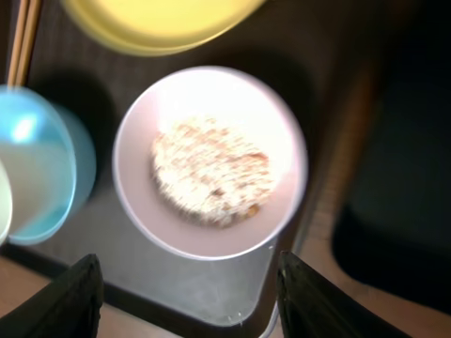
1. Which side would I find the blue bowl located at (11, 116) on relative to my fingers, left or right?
left
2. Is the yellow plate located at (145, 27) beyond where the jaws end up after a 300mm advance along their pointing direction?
No
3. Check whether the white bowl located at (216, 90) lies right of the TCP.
Yes
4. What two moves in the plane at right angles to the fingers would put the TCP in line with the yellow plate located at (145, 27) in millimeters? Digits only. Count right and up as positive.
-30, +72
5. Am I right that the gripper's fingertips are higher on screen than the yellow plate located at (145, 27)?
No
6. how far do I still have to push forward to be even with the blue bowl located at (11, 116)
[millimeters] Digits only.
171
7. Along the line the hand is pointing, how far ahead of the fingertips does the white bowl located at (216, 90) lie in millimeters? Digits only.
142
